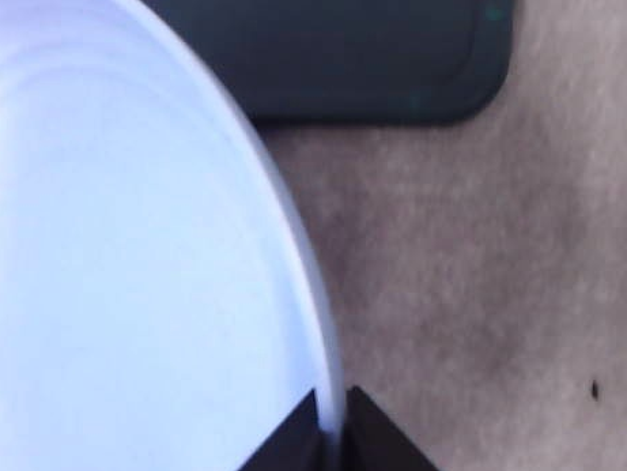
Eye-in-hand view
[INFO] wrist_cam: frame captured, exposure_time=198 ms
Prompt: Check whether the distance from the camera to the light-blue plate at 93,275 is below 9.8 in. Write 1 for yes and 0 for no.
Response: 1

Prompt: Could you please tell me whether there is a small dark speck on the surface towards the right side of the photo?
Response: Yes, there is.

Prompt: Could you figure out which of the surface at 123,281 and the dark tray at 323,15 is farther away? Tell me briefly.
Response: The dark tray at 323,15.

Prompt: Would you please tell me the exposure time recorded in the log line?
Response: 198 ms

Prompt: depth check: the surface at 6,326 vs the surface at 196,281, which is farther
Tell me briefly.
Response: The surface at 6,326 is deeper.

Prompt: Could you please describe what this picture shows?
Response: A blurry close-up shows part of a pale blue, round, plate-like object and the corner of a dark, tray-like object on a mottled greyish-brown surface, with dark gripper tips at the bottom edge.

Prompt: Work out how far the dark tray at 323,15 is from the light-blue plate at 93,275. Answer in inches. Tell me briefly.
Response: I'd say 5.7 in.

